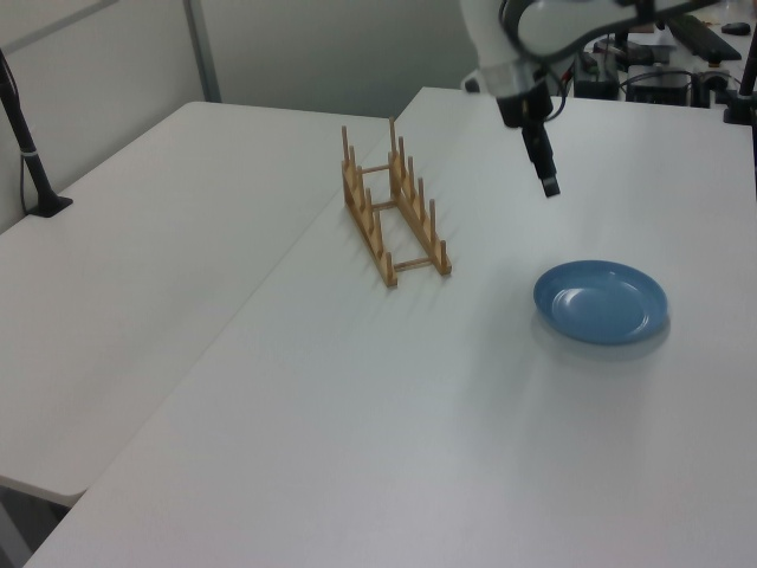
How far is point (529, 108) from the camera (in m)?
1.029
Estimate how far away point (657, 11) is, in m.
0.830
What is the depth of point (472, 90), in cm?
107.9
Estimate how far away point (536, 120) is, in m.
1.038
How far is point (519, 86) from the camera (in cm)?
100.6
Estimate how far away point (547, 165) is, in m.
1.159
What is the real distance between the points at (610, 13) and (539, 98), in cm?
19.8
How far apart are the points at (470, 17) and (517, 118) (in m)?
0.159
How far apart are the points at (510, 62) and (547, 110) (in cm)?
9.7
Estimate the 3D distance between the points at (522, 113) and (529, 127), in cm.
2.4
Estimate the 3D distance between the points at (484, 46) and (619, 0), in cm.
21.0
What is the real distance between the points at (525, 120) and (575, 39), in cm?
18.5
